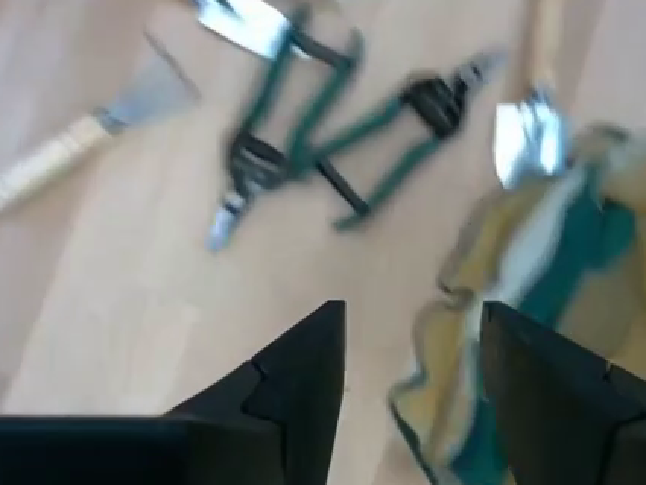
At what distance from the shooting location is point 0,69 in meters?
0.336

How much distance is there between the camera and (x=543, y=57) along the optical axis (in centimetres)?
30.8

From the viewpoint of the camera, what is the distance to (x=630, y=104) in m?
0.313

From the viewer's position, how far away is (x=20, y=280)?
0.329 metres

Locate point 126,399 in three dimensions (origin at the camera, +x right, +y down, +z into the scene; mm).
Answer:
(-123, 99, 322)

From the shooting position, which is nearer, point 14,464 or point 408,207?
point 14,464

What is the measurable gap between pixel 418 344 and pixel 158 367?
166 millimetres

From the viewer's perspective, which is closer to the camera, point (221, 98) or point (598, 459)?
point (598, 459)

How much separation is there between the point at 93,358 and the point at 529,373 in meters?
0.308

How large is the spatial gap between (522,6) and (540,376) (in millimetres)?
321

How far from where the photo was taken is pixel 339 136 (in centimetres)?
32.0

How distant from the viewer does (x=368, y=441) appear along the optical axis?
313 millimetres

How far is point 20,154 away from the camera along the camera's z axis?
332 millimetres

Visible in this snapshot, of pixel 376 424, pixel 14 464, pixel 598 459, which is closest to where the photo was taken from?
pixel 14 464

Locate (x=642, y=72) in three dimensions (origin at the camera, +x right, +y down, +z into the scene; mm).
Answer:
(217, -116, 313)

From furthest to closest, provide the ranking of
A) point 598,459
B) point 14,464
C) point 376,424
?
point 376,424 → point 598,459 → point 14,464

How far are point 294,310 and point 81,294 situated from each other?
136 millimetres

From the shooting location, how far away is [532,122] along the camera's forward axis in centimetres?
31.1

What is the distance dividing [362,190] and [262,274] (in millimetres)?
84

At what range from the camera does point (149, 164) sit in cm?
32.8

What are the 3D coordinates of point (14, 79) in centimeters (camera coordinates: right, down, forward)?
(-20.0, -10.6, 33.5)

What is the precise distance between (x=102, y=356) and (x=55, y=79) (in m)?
0.182

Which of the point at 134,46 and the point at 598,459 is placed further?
the point at 134,46
